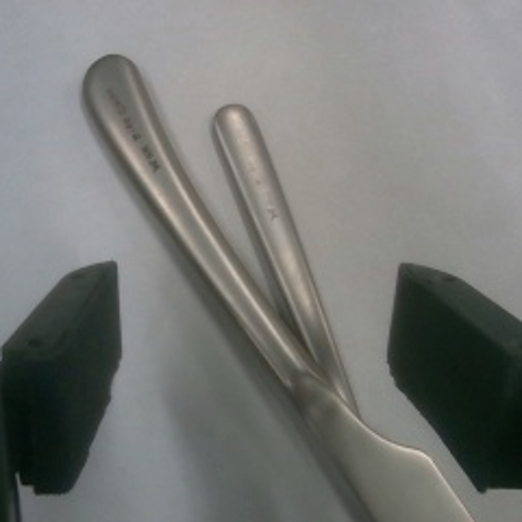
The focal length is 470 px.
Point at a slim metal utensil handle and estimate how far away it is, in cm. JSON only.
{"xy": [240, 140], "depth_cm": 14.2}
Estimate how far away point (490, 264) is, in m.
0.143
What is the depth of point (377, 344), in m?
0.135
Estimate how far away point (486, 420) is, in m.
0.070
